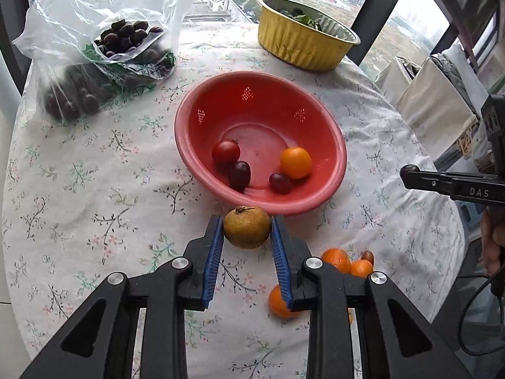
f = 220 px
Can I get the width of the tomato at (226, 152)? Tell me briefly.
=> Approximately 3.3 centimetres.
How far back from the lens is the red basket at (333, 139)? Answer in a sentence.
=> Its depth is about 24.8 centimetres.
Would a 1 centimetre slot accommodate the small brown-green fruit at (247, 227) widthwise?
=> No.
